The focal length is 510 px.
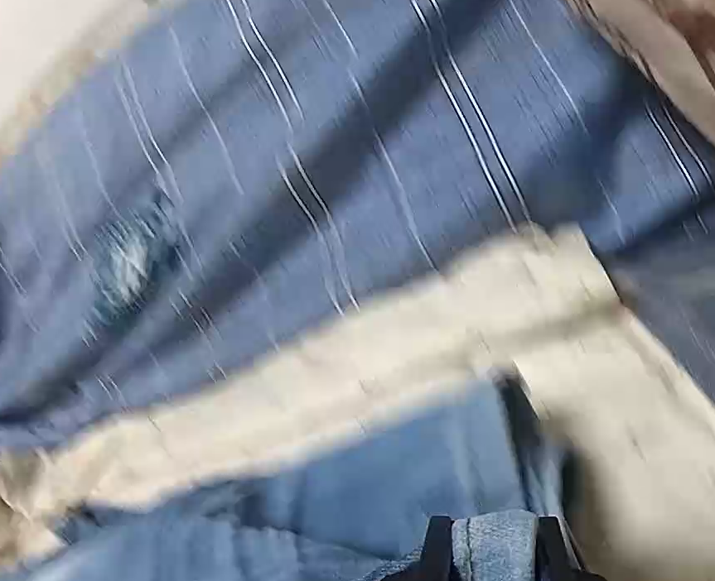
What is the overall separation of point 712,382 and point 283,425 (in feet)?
0.95

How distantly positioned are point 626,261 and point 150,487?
0.46m

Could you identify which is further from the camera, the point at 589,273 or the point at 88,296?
the point at 88,296

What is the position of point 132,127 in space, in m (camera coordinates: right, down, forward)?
(-0.261, -0.190, 0.520)

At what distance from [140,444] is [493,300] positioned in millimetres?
410

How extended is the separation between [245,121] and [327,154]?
11.6 centimetres

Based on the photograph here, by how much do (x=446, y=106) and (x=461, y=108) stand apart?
0.01 meters

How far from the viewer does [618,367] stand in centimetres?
24.2

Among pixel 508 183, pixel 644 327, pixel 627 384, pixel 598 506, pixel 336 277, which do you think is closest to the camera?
pixel 598 506

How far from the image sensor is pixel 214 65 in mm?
478

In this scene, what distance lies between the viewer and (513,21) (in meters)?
0.39

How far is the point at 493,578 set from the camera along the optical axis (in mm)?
87

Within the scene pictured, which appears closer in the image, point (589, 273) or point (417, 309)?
point (589, 273)

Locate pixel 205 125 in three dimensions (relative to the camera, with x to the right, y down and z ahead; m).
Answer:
(-0.162, -0.172, 0.492)

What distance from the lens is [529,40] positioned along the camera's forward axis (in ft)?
1.25

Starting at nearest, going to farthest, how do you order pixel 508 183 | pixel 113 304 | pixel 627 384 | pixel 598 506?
pixel 598 506
pixel 627 384
pixel 508 183
pixel 113 304

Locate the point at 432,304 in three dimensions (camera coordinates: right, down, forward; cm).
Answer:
(5.4, 1.0, 36.5)

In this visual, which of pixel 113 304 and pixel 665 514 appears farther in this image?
pixel 113 304

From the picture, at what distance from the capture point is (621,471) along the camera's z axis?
188 millimetres

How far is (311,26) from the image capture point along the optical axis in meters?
0.44

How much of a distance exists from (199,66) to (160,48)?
0.08m

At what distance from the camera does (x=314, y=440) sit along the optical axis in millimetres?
331

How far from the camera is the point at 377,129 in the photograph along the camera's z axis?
41.7 cm
